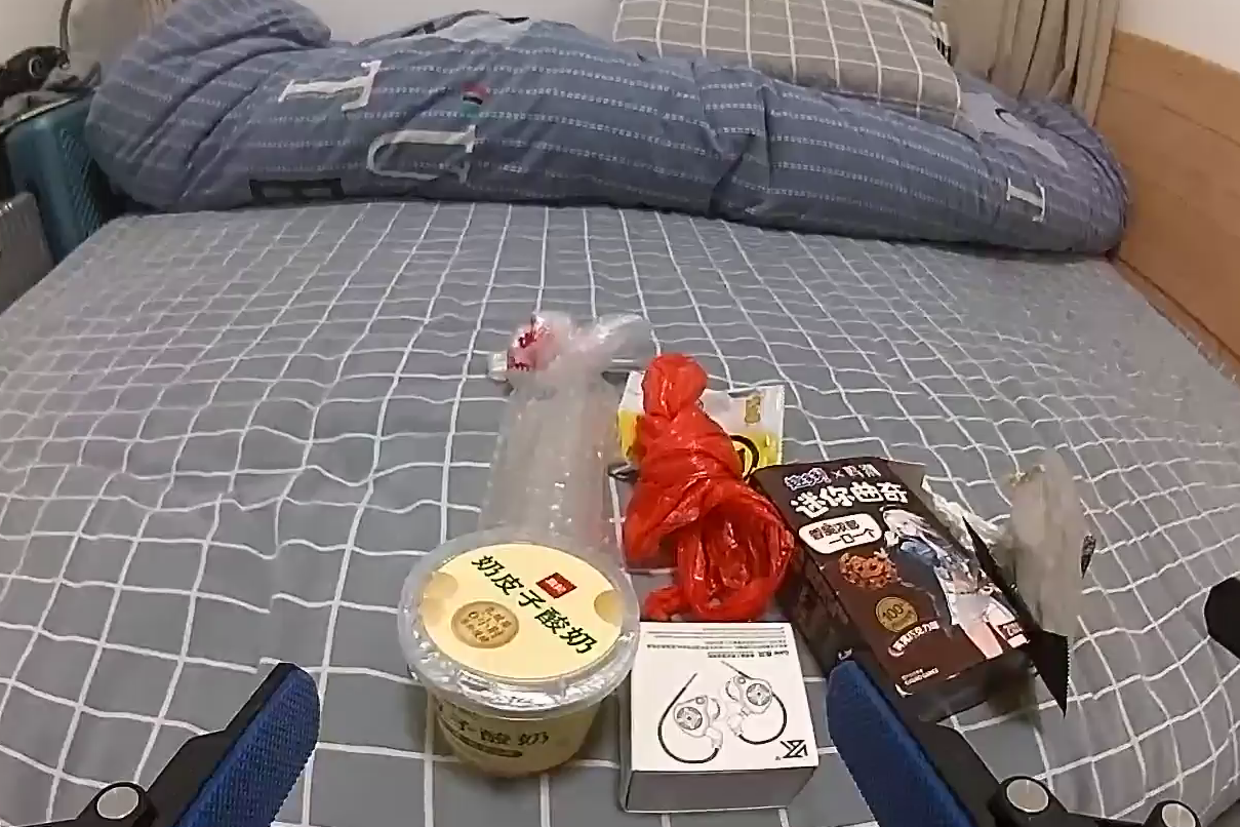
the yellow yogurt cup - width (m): 0.080
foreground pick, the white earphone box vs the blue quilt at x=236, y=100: white earphone box
